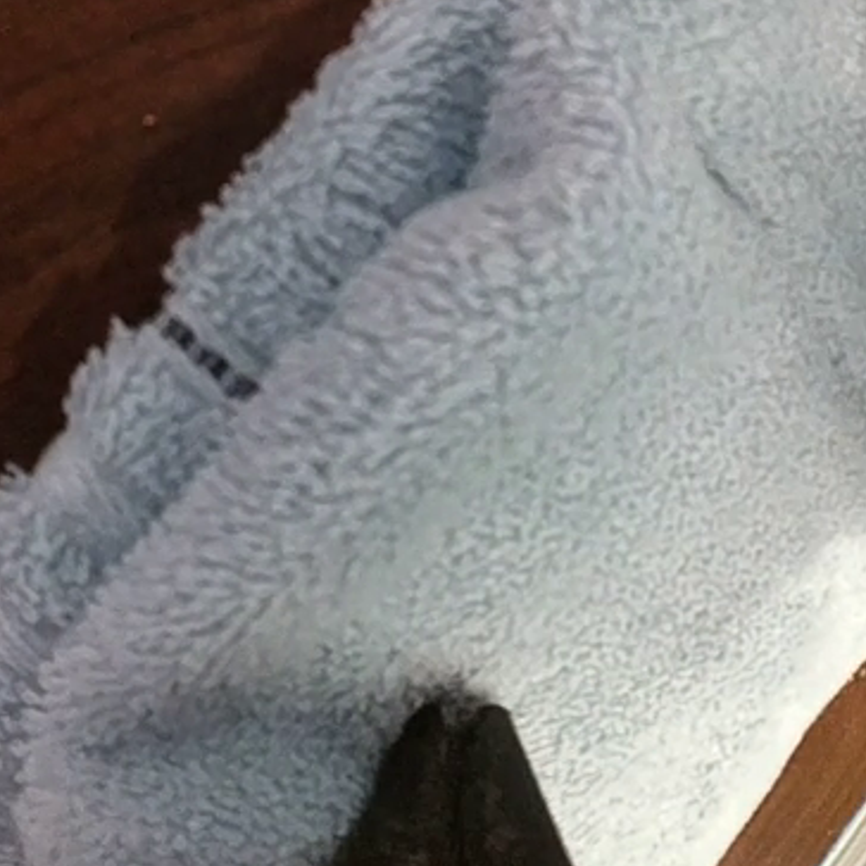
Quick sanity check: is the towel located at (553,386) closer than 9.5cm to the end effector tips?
yes
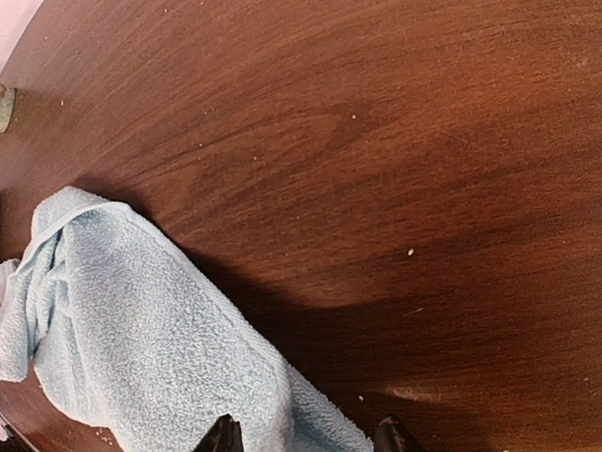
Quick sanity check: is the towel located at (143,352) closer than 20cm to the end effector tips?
yes
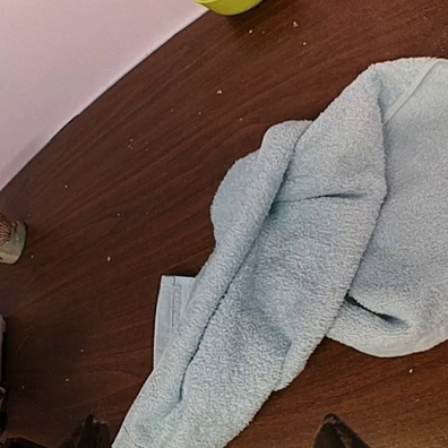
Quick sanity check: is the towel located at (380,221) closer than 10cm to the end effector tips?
no
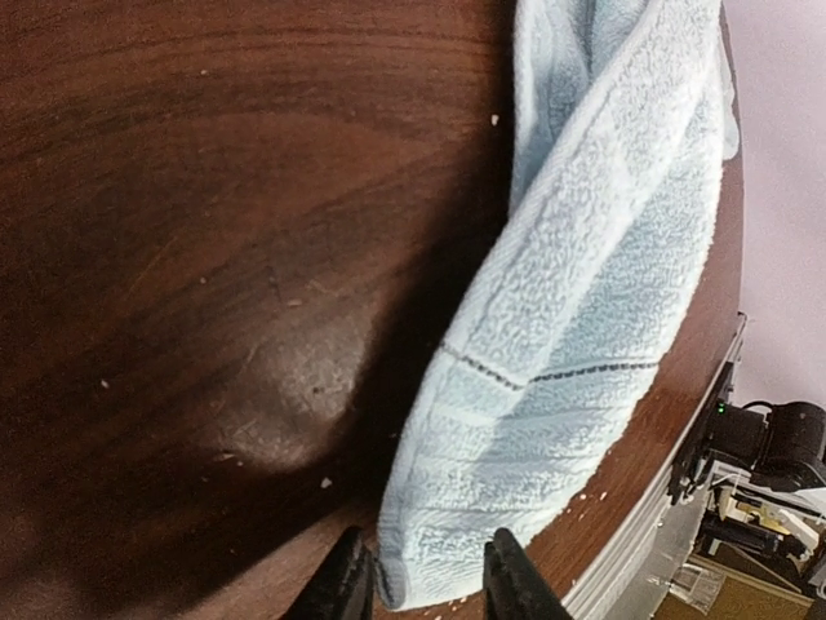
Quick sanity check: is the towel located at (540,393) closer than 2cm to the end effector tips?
no
